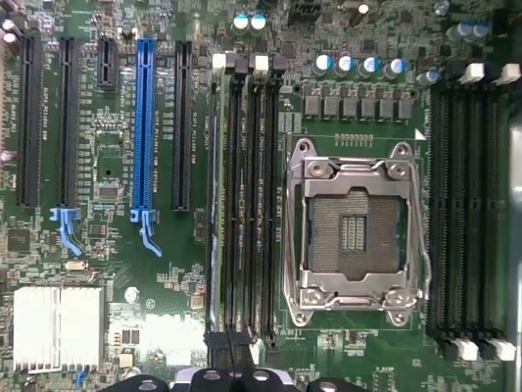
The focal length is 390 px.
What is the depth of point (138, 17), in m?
0.213
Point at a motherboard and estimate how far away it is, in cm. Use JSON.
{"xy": [261, 152], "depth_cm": 21.3}
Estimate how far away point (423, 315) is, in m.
0.217
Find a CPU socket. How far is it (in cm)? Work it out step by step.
Pixel: (354, 241)
Endpoints: (356, 158), (356, 309)
Span in pixels = 309 - 158 = 151 px
Actual span ~ 8.3 cm
Distance = focal length * actual span / span in pixels = 390 * 8.3 / 151 = 21.4 cm
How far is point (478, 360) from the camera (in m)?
0.219
